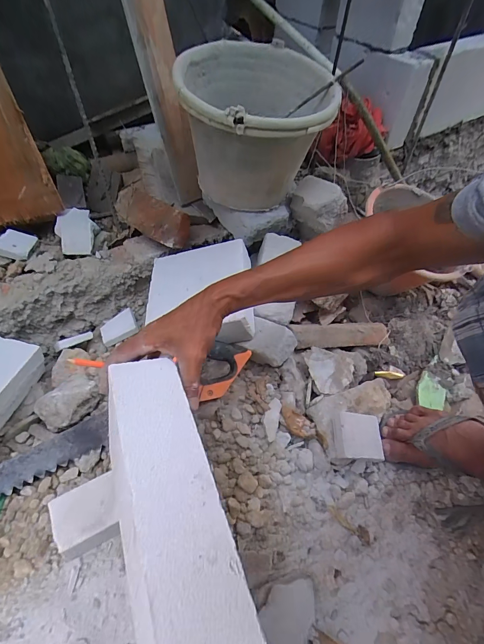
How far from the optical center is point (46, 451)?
53.4 centimetres

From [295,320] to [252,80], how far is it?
1.697 ft

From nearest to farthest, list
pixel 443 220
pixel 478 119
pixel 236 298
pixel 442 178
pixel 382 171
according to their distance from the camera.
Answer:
pixel 443 220, pixel 236 298, pixel 382 171, pixel 478 119, pixel 442 178

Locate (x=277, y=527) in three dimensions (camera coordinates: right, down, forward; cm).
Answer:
(5.3, 30.8, 50.6)

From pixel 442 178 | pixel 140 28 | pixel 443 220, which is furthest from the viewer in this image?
pixel 442 178

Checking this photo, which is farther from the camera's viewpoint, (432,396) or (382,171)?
(382,171)

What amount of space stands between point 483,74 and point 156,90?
0.89m

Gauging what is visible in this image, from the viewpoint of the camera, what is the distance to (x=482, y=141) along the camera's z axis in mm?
1135

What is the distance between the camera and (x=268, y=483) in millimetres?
535

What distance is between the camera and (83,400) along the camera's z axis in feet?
1.96

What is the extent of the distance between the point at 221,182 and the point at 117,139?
42.6 centimetres

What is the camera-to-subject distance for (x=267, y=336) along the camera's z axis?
655mm

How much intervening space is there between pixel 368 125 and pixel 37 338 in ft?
3.03

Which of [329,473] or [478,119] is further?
[478,119]

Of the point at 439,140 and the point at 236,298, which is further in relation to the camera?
the point at 439,140

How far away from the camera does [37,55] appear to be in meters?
0.78

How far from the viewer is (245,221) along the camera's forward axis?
2.349ft

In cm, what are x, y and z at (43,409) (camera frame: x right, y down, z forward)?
(-33.8, 14.9, 57.8)

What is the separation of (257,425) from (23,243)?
0.61 m

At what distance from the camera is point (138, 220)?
73.4 centimetres

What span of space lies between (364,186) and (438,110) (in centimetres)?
26.0

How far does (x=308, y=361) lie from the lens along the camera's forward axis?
665mm

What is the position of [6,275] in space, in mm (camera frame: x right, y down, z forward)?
(-474, -93, 682)
